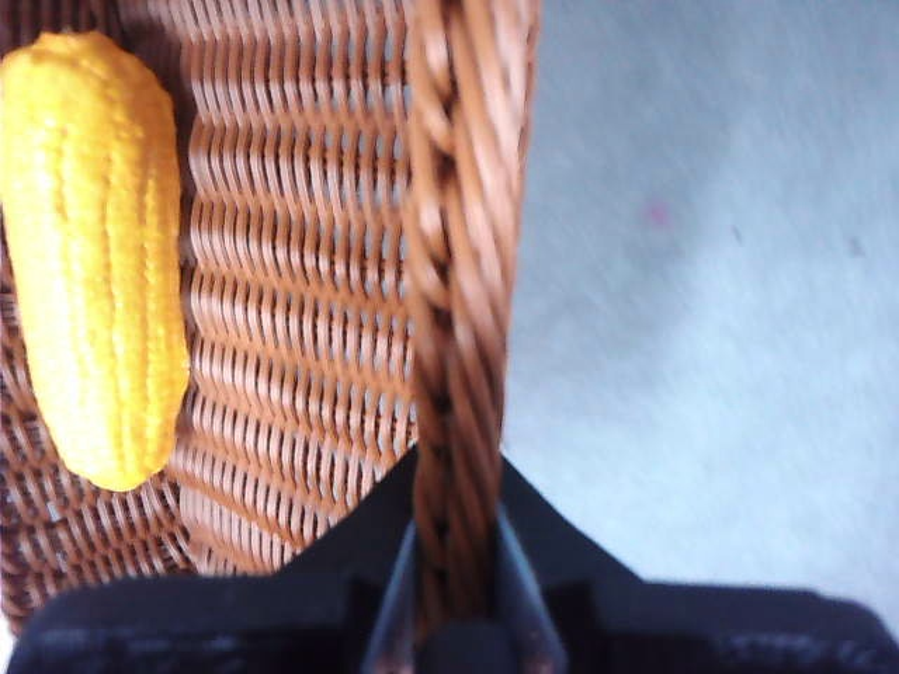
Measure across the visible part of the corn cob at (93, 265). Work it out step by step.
Real size ≈ 13.8 cm
Edges: (82, 34), (105, 489)
Size in the image = √((105 − 82)² + (489 − 34)²) = 456 px
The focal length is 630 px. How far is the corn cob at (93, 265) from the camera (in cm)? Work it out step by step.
Distance from the camera = focal length × real size ÷ size in the image = 630 × 13.8 ÷ 456 = 19.1 cm
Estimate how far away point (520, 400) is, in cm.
31.9
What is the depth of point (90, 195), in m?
0.178
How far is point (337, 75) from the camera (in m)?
0.166
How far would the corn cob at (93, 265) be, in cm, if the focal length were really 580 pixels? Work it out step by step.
Distance from the camera = focal length × real size ÷ size in the image = 580 × 13.8 ÷ 456 = 17.6 cm
